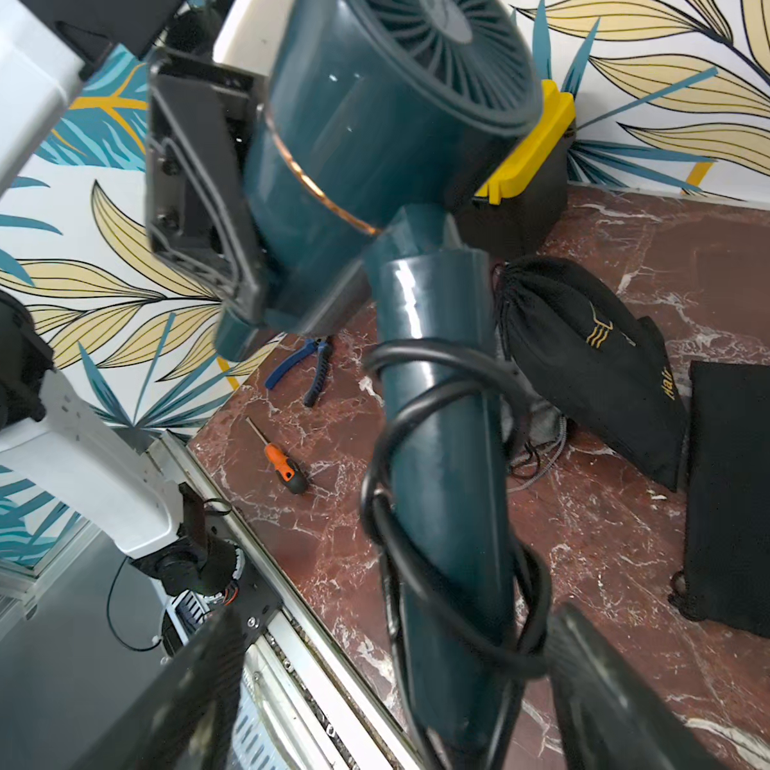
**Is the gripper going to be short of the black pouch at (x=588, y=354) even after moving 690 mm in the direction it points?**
No.

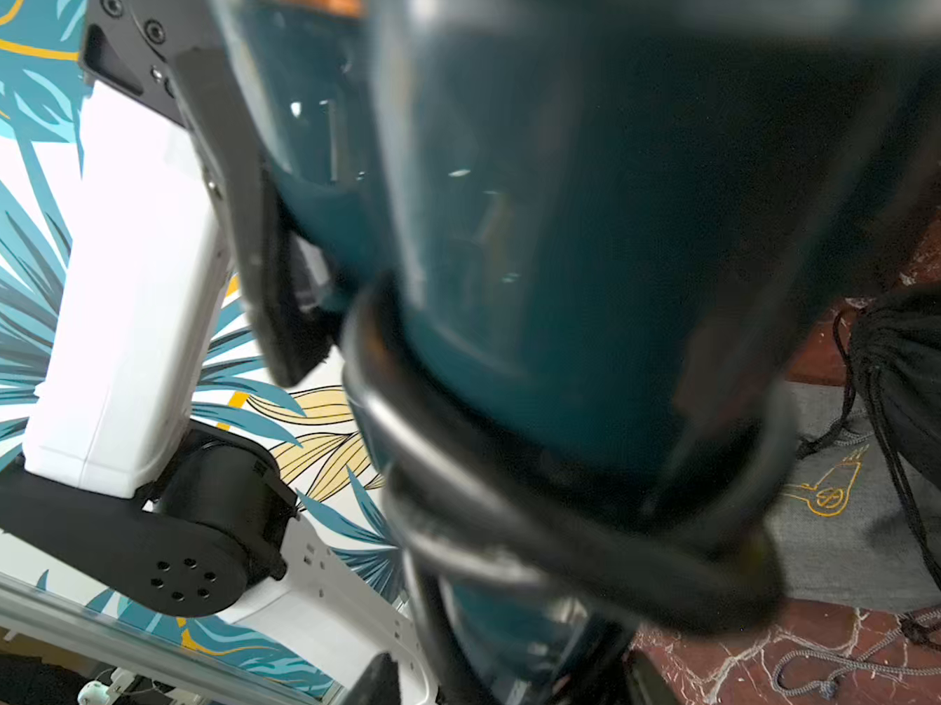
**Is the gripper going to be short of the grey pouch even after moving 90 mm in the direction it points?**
Yes.

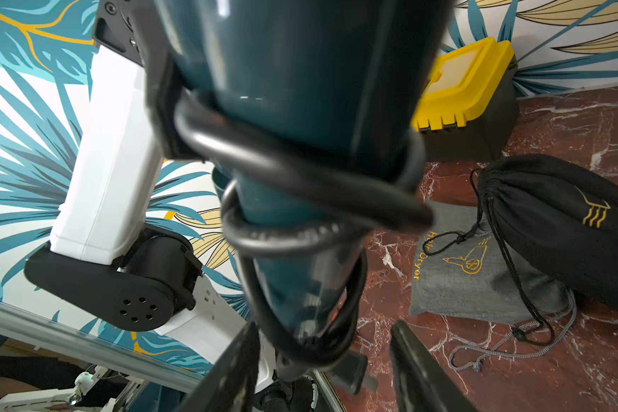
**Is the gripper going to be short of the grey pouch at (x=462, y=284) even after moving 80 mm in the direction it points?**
Yes.

